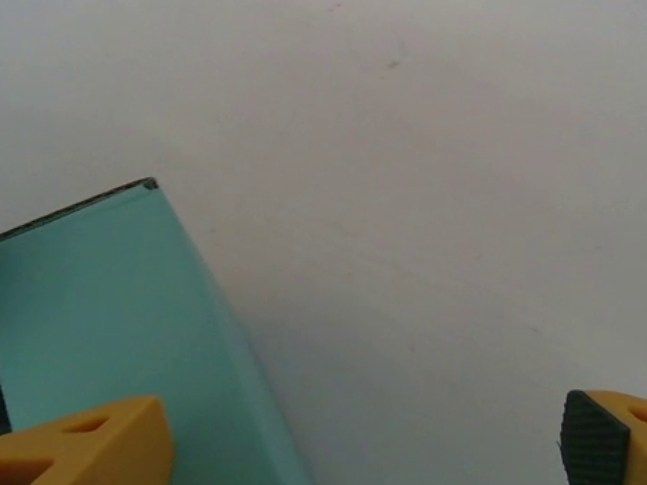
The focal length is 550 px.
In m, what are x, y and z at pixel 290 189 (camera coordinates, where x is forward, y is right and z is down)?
(0.213, -0.012, -0.021)

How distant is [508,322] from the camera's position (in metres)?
0.183

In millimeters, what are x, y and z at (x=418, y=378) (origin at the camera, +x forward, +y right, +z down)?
(187, 32, 46)

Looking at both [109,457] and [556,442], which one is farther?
[556,442]

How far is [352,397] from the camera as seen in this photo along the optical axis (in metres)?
0.191

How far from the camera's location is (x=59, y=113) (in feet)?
0.808

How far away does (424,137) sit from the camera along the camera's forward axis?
0.204 meters

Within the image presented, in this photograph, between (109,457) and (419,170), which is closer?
(109,457)

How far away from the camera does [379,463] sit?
0.606 feet

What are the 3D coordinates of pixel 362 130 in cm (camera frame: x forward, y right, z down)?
(21.1, 1.5, -4.4)

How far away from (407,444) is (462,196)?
0.288ft

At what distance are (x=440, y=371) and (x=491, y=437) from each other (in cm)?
2.6

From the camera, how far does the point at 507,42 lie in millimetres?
204

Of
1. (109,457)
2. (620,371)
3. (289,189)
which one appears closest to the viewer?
(109,457)

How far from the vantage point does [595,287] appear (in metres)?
0.178

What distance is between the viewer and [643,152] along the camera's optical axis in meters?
0.183

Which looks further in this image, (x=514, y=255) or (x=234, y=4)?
(x=234, y=4)

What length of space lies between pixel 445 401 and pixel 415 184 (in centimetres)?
7.7

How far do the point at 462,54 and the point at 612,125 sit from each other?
62 millimetres

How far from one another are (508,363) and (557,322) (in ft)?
0.071

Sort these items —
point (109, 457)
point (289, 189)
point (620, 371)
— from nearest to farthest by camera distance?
point (109, 457), point (620, 371), point (289, 189)

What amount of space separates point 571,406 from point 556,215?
110 mm

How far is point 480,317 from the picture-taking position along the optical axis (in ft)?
0.610
